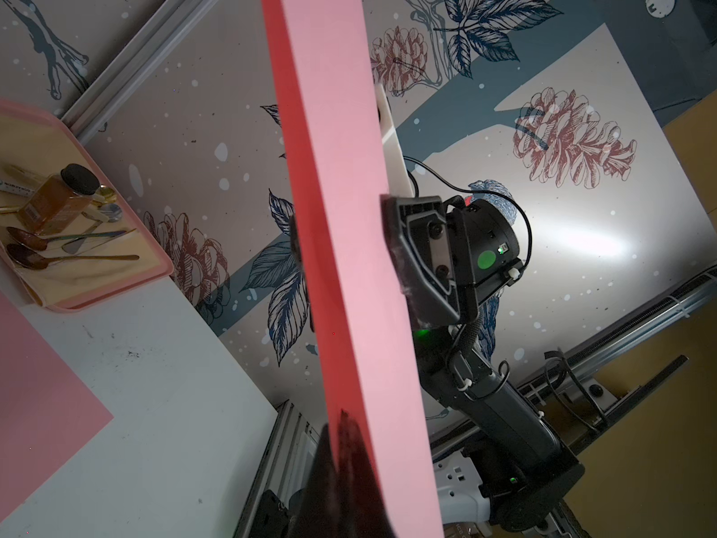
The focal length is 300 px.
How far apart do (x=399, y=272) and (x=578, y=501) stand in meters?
1.059

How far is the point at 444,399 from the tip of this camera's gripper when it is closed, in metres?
0.201

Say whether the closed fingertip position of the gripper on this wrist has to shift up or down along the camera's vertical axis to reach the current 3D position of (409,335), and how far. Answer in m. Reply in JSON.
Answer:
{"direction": "up", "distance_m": 0.021}

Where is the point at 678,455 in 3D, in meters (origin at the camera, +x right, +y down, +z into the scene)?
(0.779, 0.427, 0.808)

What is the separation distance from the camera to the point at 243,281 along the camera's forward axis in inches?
26.43

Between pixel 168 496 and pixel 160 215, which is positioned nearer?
pixel 168 496

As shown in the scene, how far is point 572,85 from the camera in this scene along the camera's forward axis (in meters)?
0.593

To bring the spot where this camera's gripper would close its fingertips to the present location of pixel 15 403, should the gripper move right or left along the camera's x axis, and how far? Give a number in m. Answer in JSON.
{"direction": "left", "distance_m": 0.353}

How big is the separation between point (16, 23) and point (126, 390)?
552mm

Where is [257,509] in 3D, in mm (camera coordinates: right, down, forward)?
(-162, 358, 478)

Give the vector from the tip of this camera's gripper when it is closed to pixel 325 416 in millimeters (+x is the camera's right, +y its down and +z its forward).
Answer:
(-77, 289, 647)

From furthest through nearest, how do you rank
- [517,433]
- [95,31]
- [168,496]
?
[95,31], [168,496], [517,433]

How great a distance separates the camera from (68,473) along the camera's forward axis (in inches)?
11.88

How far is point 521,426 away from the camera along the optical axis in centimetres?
32.2

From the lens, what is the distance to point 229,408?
1.806 ft

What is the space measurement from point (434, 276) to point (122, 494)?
1.421 feet

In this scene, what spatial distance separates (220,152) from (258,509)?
2.033 ft

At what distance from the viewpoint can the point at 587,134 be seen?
61.1 centimetres

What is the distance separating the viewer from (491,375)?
0.929 ft

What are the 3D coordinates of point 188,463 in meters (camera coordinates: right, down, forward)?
(-0.246, 0.262, 0.422)

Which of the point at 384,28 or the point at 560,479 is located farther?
the point at 384,28

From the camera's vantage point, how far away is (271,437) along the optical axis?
621mm

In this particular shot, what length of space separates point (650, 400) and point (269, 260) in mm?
953

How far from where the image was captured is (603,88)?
594 millimetres

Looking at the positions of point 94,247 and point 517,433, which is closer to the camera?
point 517,433

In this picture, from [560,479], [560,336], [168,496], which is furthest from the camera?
[560,336]

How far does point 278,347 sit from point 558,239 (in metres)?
0.645
